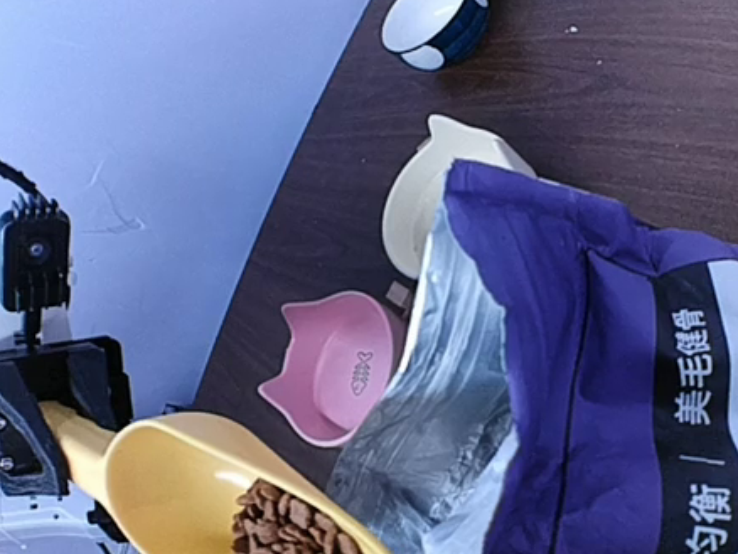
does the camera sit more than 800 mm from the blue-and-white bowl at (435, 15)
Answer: nope
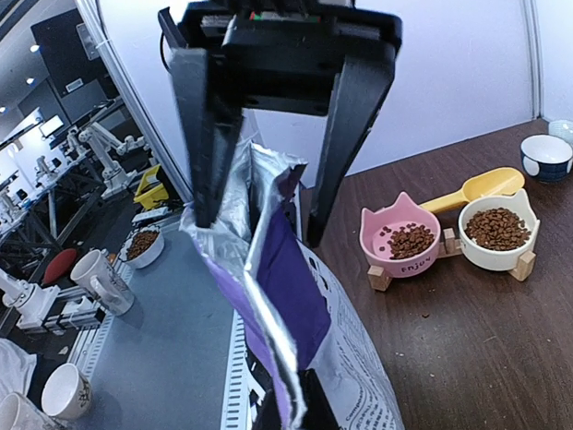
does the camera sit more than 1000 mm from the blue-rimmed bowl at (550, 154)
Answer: nope
